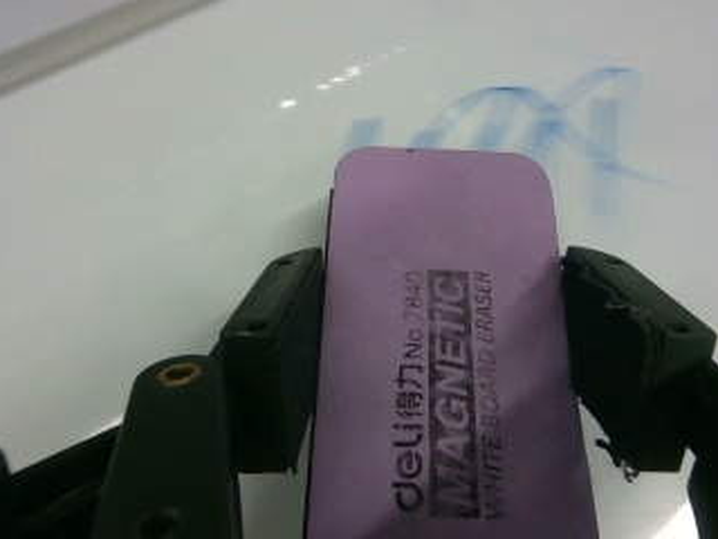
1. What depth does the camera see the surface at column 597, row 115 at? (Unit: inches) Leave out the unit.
6.0
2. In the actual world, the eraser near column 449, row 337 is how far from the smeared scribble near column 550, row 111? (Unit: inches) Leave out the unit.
4.1
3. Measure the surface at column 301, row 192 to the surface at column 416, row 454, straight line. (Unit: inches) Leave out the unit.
3.6
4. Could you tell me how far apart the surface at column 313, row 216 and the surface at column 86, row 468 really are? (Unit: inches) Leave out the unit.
3.5
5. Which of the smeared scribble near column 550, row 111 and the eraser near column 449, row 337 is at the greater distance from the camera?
smeared scribble
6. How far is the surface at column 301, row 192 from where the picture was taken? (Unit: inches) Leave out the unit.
5.7
